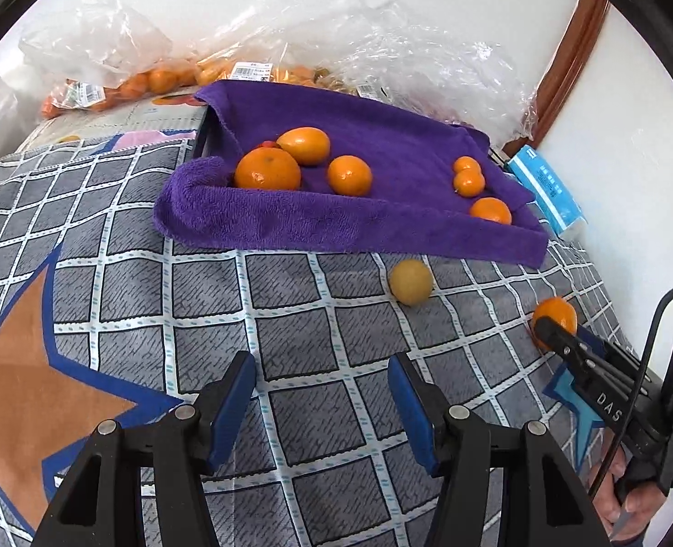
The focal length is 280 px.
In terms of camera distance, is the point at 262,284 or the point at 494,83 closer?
the point at 262,284

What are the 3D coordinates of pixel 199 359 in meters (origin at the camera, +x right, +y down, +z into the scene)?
(-0.060, 0.038, 0.109)

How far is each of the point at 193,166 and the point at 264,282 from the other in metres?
0.074

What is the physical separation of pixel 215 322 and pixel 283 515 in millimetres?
91

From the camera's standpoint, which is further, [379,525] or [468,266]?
[468,266]

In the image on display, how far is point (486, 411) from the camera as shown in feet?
0.434

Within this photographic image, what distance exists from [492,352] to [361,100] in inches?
11.44

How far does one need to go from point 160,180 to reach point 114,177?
0.046 meters

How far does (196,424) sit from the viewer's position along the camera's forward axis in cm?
6.4

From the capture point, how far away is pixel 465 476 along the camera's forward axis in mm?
48

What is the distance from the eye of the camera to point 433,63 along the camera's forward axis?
0.288 m

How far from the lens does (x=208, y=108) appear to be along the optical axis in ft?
0.589

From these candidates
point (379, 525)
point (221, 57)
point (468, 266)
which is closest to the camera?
point (379, 525)

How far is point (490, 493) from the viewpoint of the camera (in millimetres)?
100

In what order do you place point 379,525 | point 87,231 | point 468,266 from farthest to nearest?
point 468,266 > point 87,231 > point 379,525

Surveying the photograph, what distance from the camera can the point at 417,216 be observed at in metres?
0.167

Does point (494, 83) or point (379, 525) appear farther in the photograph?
point (494, 83)

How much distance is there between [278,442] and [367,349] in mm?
64

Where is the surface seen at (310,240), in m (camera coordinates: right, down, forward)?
(-0.015, -0.019, 0.159)

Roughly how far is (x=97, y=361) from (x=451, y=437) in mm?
143

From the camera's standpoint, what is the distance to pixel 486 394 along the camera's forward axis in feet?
0.460

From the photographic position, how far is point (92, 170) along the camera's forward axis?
150mm

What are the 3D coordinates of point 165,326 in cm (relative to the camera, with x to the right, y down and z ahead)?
(-7.9, 2.4, 11.1)
